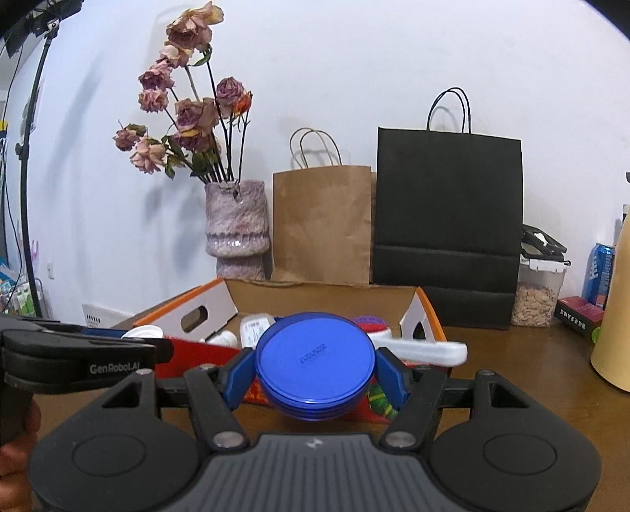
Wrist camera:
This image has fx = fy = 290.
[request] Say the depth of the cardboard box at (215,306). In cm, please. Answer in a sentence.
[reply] From where the picture was taken, the cardboard box at (215,306) is about 44.5 centimetres away.
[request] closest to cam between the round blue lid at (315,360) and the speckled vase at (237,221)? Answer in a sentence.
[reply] When the round blue lid at (315,360) and the speckled vase at (237,221) are compared by distance to the camera, the closer is the round blue lid.
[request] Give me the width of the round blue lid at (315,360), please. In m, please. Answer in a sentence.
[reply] Edge to edge, the round blue lid at (315,360) spans 0.058 metres.
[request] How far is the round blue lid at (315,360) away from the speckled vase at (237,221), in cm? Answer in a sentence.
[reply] The distance from the round blue lid at (315,360) to the speckled vase at (237,221) is 44.5 centimetres.
